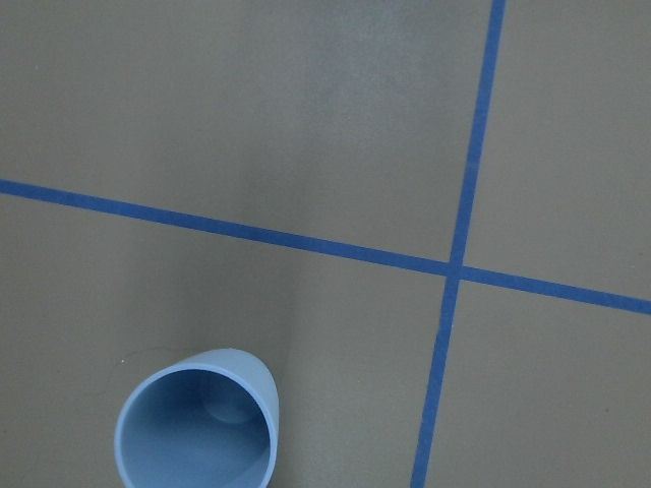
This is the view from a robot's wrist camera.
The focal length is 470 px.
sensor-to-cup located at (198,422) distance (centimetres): 31.9
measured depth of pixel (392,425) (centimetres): 33.5
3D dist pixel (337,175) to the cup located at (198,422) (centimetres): 19.7
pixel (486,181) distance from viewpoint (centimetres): 34.3
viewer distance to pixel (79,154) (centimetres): 34.1
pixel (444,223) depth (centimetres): 34.1
